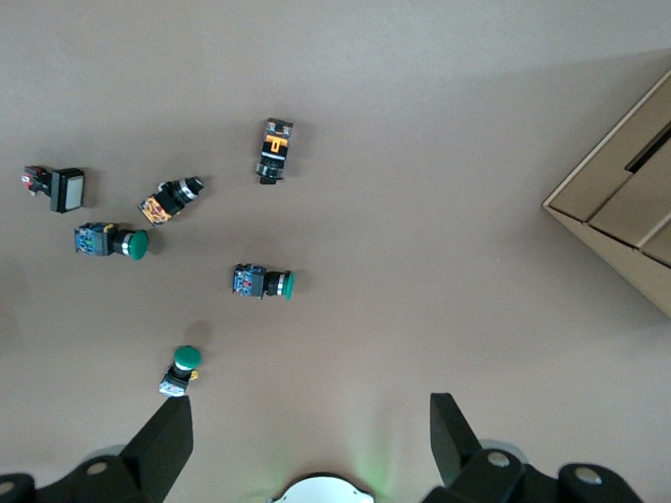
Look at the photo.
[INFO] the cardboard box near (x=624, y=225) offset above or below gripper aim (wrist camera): Up by 6 centimeters
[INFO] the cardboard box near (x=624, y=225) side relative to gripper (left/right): Right
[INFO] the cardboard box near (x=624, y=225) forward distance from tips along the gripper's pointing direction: 25 centimeters
